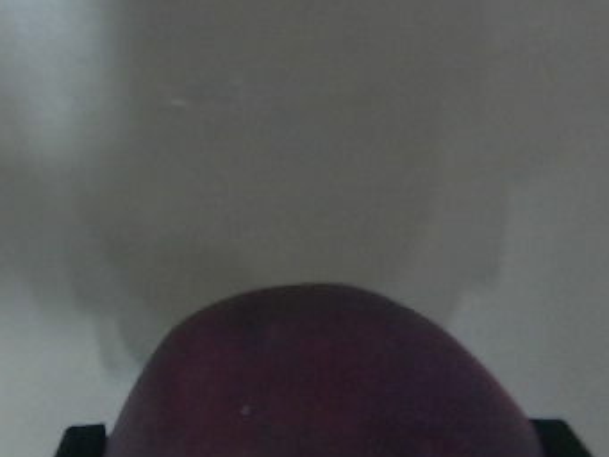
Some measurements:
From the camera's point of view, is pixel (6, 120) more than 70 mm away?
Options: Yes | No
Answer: Yes
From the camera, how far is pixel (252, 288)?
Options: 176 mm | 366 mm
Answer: 176 mm
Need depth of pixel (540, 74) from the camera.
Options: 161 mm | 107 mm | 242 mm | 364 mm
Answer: 161 mm
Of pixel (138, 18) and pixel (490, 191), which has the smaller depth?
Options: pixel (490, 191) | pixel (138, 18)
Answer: pixel (138, 18)
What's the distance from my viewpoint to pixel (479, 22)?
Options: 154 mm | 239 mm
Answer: 154 mm
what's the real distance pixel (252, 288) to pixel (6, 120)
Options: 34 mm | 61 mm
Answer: 61 mm
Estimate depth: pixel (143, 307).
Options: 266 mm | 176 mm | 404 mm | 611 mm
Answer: 176 mm
